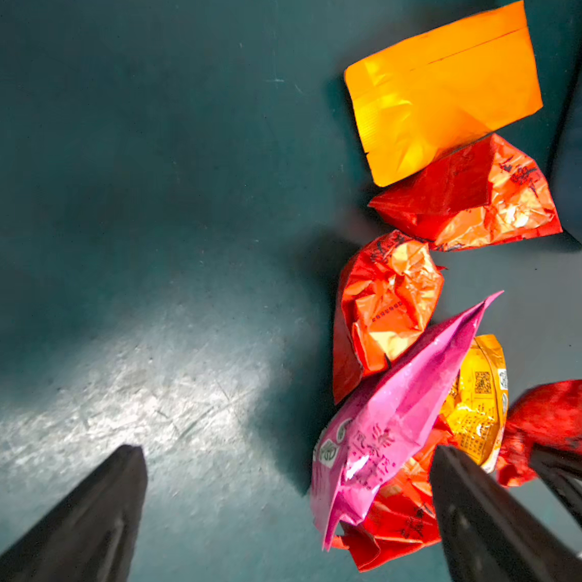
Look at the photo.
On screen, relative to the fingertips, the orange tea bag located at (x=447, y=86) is higher.
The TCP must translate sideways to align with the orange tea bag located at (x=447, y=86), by 3.0 inches to the right.
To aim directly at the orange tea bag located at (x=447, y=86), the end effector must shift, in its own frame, up.
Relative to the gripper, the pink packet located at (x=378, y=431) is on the right.
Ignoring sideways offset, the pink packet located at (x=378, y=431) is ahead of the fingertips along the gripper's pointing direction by 1.7 inches.
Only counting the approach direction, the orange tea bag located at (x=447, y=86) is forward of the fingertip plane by 5.1 inches.
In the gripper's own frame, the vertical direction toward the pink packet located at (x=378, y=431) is down.
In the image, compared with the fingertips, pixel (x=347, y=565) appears lower.
